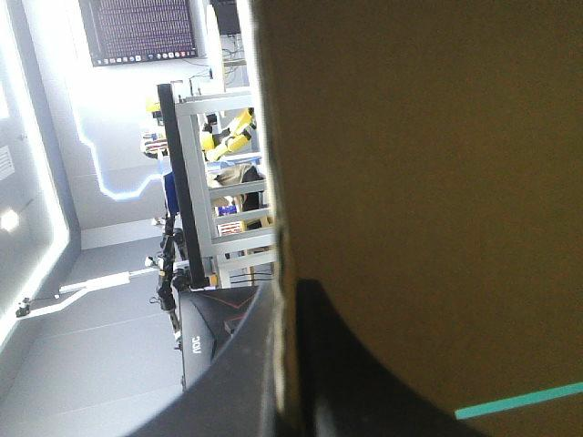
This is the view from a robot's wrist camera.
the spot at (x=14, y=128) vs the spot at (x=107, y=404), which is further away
The spot at (x=14, y=128).
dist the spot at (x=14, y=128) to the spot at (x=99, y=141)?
0.91 m.
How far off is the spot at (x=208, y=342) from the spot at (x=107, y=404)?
2.38 m.
